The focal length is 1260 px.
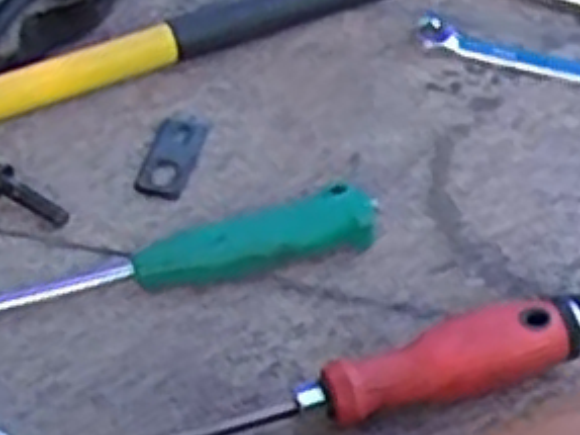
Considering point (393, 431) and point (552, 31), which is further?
point (552, 31)

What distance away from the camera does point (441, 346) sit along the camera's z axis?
1.771 feet

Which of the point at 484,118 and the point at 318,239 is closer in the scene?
the point at 318,239

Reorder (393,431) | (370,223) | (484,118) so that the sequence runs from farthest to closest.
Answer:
(484,118) > (370,223) > (393,431)

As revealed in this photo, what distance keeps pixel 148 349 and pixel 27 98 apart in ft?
0.551

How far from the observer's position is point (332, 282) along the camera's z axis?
0.588m

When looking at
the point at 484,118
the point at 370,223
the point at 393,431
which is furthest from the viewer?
the point at 484,118

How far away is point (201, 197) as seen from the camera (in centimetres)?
62.1

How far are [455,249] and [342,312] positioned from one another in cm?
6.6

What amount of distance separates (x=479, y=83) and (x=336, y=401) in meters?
0.220

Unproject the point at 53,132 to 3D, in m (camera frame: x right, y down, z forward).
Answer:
(-0.123, -0.044, 0.647)

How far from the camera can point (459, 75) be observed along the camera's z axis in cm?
67.0

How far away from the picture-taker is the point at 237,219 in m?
0.584

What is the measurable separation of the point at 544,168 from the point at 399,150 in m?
0.072

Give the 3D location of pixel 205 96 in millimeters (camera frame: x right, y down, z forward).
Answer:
(-45, -64, 663)

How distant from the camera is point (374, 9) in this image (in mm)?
701

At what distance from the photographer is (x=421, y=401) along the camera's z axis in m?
0.539

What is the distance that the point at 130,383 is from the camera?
55.3 centimetres

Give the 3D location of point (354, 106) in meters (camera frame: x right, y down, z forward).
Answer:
(0.034, -0.059, 0.664)

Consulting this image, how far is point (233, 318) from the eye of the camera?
575mm

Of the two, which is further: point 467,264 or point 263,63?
point 263,63

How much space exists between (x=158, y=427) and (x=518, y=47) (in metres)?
0.294
